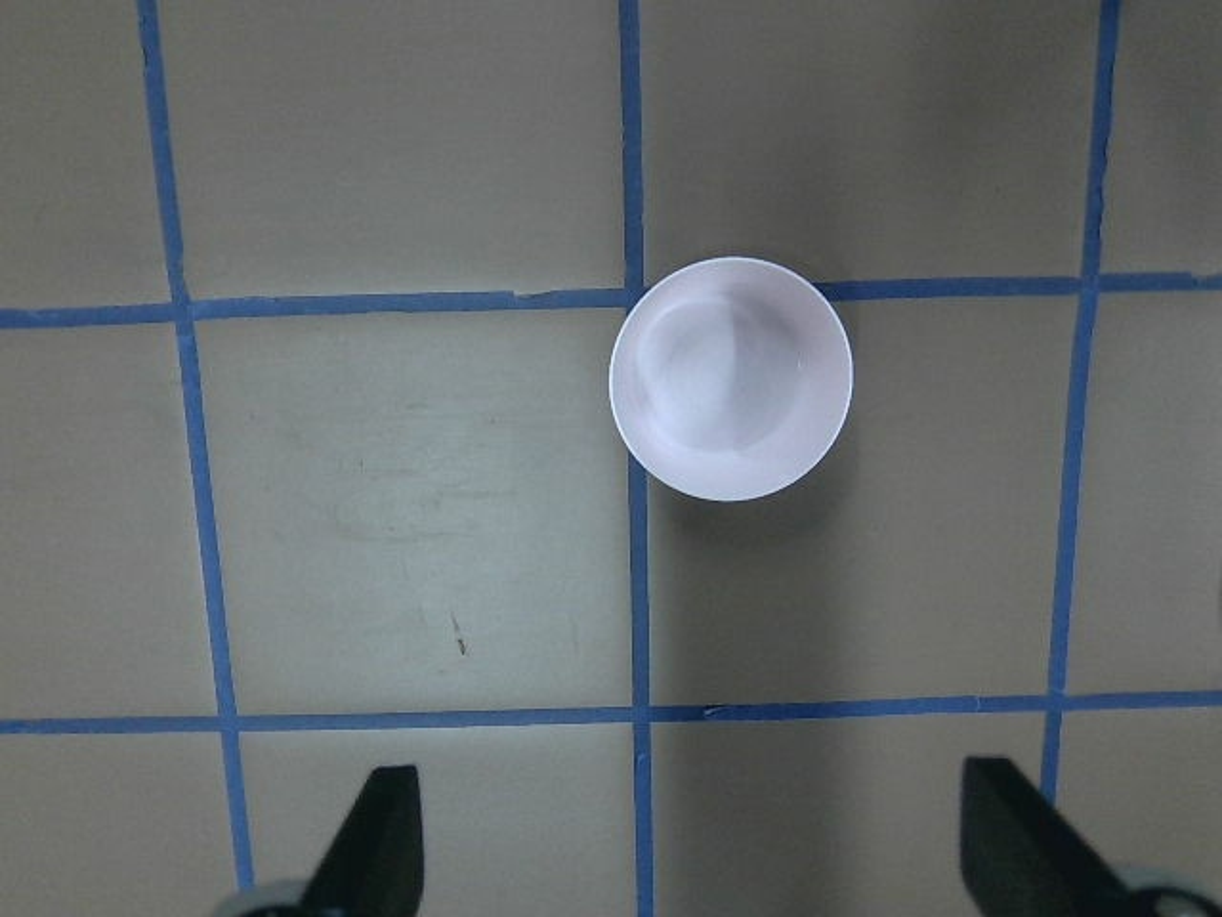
1. Depth to the pink bowl at (x=732, y=379), please. Measure in centimetres.
47.2 centimeters
2. Would the pink bowl at (x=732, y=379) make it through a 8 centimeters-wide passage? Answer yes or no.
no
